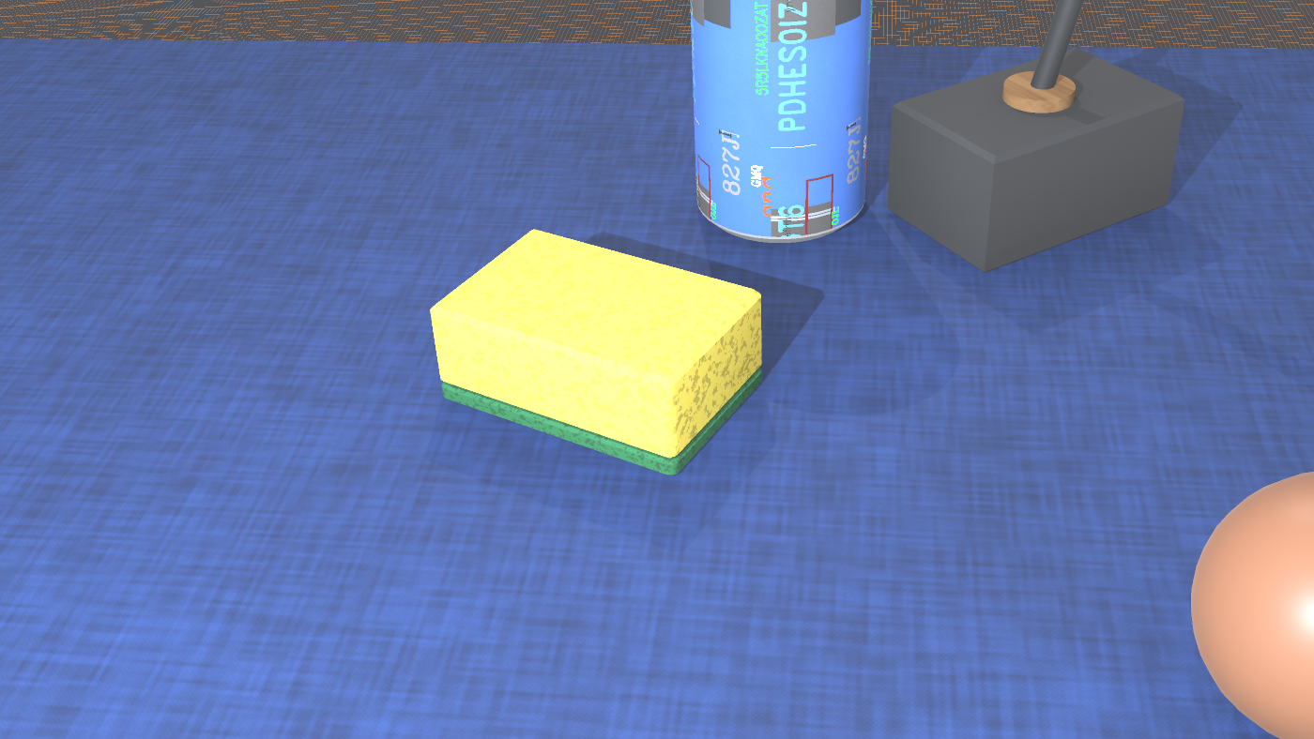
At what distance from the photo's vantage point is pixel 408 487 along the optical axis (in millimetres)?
467

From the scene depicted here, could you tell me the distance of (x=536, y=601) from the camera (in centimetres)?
42.3

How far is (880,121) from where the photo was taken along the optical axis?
2.166 ft

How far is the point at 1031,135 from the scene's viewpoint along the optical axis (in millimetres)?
538

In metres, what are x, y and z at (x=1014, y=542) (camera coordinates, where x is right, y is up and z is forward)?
(0.102, -0.049, 0.434)

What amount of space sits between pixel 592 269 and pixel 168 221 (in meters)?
0.213

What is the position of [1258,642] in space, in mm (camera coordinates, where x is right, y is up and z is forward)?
(135, -61, 341)

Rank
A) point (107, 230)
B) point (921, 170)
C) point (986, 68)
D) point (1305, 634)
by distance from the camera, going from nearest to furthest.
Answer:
point (1305, 634) → point (921, 170) → point (107, 230) → point (986, 68)

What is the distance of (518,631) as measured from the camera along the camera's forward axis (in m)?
0.413

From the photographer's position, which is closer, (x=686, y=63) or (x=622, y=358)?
(x=622, y=358)

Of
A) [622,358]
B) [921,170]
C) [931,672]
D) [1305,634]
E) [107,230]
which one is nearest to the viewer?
[1305,634]

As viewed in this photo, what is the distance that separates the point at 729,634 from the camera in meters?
0.409

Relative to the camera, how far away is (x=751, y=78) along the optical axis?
53.8 centimetres

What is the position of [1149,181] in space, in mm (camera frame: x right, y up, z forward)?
(186, 71, 574)

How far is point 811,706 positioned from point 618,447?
0.116 m

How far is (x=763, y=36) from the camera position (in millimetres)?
527

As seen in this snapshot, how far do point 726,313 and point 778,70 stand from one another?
109mm

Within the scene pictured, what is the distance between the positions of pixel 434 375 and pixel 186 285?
121 mm

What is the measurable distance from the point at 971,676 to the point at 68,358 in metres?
0.332

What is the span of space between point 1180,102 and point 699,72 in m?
0.178

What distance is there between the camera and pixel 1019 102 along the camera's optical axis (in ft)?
1.818

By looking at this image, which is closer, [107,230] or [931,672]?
[931,672]

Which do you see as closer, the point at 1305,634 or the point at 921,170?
the point at 1305,634
